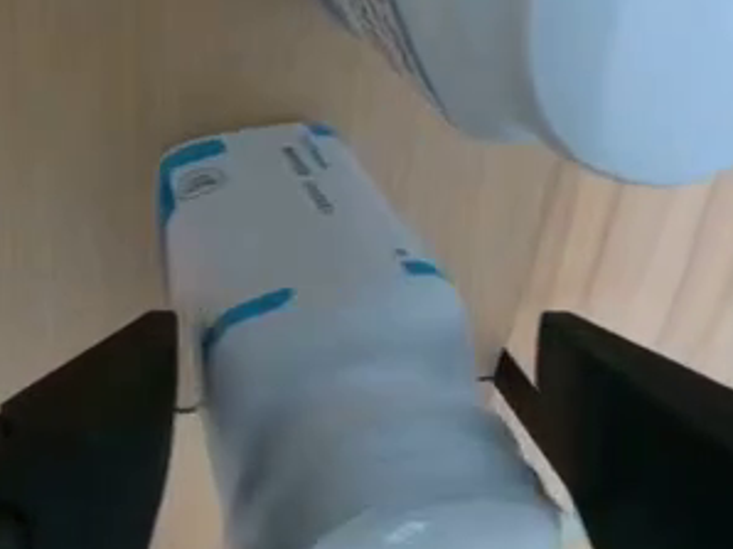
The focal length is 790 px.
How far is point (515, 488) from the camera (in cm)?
8.5
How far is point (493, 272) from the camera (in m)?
0.187
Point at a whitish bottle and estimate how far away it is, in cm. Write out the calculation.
Position in the image: (323, 348)
Edges: (205, 426), (472, 359)
Span in the image = √((472 − 205)² + (426 − 359)²) = 275 px
Actual span ≈ 3.5 cm
Distance = focal length × actual span ÷ span in the image = 790 × 3.5 ÷ 275 = 10.1 cm
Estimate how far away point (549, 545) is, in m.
0.088
